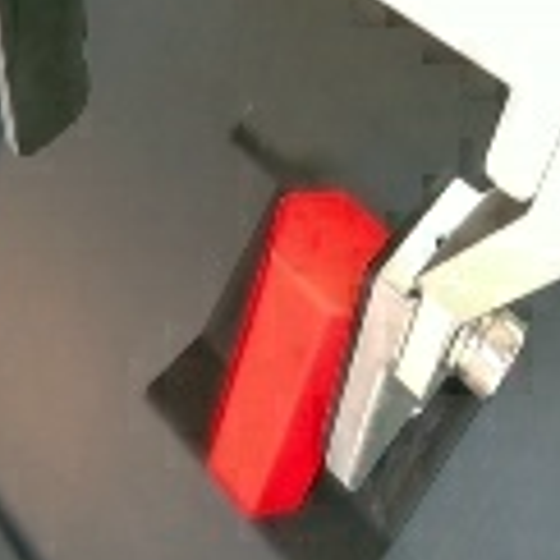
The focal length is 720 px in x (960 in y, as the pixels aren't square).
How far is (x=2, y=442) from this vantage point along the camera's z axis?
40.9 centimetres

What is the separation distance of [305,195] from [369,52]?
0.099 meters

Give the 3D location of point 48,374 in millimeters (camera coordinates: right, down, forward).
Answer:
(-134, 40, 400)

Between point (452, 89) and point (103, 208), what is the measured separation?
7.16 inches

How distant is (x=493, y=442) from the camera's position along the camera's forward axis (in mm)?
327

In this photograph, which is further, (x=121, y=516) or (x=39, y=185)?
(x=39, y=185)

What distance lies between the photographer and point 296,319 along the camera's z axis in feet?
0.846

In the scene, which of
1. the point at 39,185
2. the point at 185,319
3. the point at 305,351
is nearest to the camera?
the point at 305,351

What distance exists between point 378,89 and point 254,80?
0.200 ft

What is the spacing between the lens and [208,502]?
365 millimetres

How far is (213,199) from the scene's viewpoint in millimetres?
374

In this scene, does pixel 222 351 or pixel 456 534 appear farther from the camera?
pixel 222 351

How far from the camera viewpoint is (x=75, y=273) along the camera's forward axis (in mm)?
398

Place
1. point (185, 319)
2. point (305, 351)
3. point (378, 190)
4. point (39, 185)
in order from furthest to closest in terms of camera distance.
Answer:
point (39, 185), point (185, 319), point (378, 190), point (305, 351)

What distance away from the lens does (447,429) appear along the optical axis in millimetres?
326

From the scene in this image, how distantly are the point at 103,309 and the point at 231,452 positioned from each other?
0.403 feet

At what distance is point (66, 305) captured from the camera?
398 mm

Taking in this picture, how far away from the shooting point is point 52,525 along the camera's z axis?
1.294 feet

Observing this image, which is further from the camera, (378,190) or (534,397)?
(378,190)

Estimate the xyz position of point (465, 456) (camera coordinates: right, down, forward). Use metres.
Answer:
(0.081, 0.059, 0.329)

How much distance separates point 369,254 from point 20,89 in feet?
0.497

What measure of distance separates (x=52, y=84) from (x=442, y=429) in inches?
8.96

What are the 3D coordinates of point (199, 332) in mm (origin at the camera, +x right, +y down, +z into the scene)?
(-42, 21, 371)
